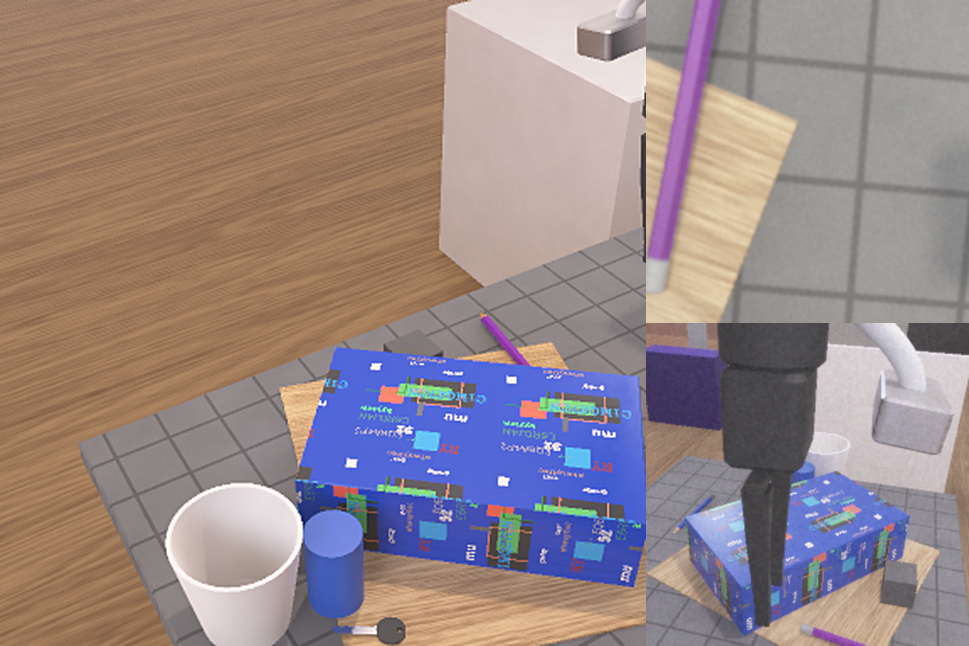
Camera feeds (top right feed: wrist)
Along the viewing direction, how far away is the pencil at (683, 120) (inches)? 10.7 in
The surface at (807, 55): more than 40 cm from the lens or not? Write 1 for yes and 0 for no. 0
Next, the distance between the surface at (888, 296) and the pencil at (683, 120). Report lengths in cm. 10.9 cm
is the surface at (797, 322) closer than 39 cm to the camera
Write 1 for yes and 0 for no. 1
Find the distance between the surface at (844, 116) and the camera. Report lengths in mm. 277 mm
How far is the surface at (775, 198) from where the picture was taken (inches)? 11.1 in
